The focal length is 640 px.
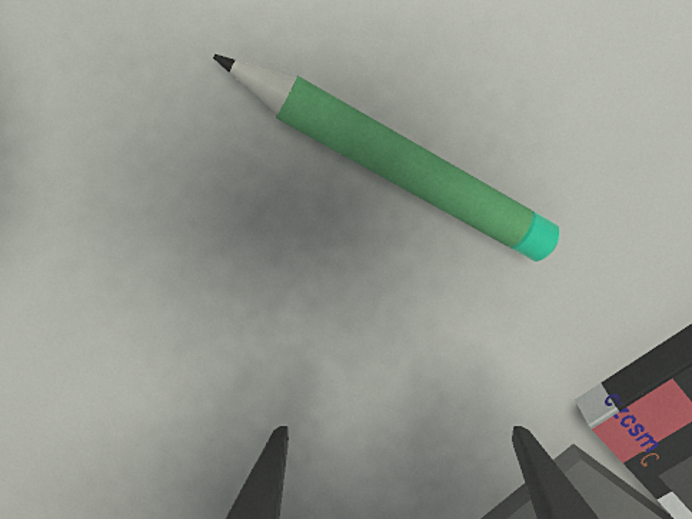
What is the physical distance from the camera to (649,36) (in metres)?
0.143

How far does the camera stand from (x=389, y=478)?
7.72 inches

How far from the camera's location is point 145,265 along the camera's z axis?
16.5 centimetres

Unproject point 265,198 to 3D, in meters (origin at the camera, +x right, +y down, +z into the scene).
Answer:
(-0.020, -0.015, 0.158)

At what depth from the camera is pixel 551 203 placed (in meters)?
0.159

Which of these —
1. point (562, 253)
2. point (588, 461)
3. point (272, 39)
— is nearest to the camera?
point (272, 39)

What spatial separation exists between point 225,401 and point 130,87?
8.9cm

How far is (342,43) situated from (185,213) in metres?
0.056

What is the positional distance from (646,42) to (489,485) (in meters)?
0.132

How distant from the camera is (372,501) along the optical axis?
0.656ft

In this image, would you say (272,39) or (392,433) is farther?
(392,433)

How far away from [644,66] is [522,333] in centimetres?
7.3

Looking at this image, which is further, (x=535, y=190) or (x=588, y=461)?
(x=588, y=461)

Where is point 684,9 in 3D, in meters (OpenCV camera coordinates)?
(0.074, -0.055, 0.141)

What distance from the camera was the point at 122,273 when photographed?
16.6 cm

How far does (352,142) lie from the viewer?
0.465 feet

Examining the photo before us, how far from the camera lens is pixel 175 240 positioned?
6.39 inches
